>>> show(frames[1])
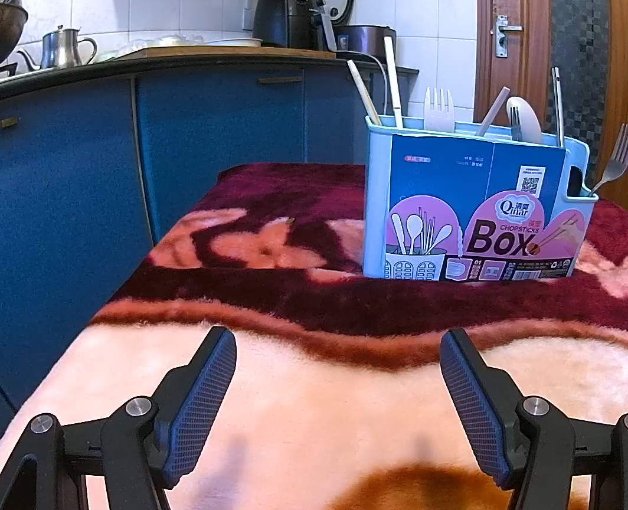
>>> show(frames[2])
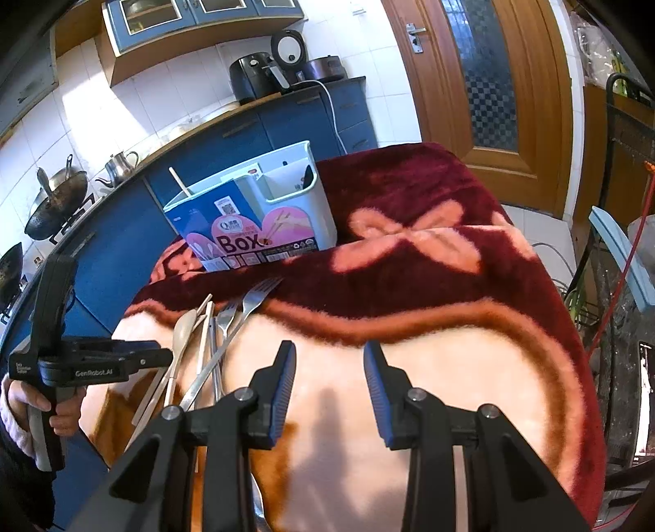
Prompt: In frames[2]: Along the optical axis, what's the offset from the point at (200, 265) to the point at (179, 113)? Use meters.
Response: around 0.500 m

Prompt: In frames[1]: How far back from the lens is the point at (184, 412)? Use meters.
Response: around 0.077 m

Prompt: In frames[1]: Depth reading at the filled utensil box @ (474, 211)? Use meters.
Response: around 0.225 m

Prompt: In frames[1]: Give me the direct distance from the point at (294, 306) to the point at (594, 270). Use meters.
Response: around 0.299 m

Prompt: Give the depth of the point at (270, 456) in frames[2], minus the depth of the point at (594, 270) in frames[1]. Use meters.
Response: -0.157 m

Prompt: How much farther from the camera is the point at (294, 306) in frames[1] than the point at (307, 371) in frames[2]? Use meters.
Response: 0.062 m

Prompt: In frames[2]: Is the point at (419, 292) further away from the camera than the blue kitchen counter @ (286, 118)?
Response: no

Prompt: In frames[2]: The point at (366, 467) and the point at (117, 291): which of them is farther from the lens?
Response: the point at (117, 291)

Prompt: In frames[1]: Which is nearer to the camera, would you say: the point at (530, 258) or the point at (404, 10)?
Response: the point at (530, 258)

